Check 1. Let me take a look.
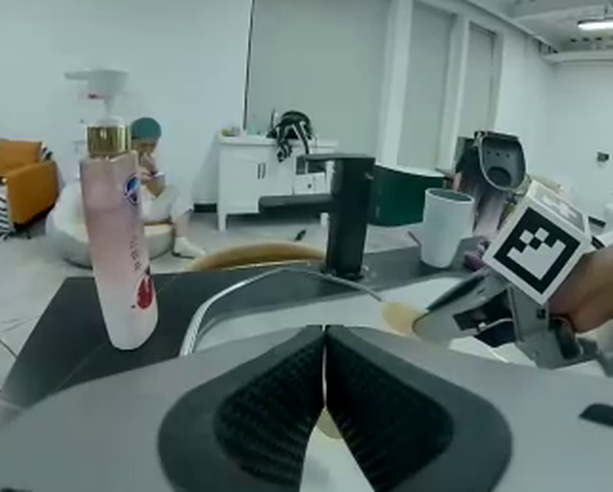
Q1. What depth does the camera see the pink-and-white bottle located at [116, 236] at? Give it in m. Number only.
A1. 0.23

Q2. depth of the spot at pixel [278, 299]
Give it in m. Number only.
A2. 0.39

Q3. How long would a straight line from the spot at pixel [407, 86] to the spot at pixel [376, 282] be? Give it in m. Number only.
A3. 3.33

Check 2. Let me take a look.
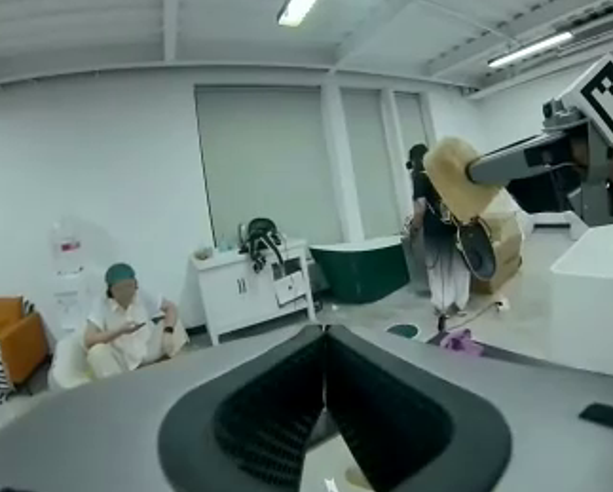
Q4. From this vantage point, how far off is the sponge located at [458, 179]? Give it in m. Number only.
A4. 0.28

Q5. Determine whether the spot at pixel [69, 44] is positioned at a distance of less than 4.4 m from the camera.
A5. Yes.

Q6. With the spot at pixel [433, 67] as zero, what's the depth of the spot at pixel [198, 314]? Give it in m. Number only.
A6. -0.57

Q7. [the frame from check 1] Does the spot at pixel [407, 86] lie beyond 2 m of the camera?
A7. Yes.

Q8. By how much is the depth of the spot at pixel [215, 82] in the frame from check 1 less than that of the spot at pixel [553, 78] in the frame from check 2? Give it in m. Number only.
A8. 0.74

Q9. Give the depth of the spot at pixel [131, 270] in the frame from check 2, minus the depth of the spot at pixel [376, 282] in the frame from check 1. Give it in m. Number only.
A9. 1.38

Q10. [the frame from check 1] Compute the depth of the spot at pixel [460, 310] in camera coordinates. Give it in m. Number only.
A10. 0.26

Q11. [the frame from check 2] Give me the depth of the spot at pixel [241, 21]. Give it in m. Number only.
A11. 2.09

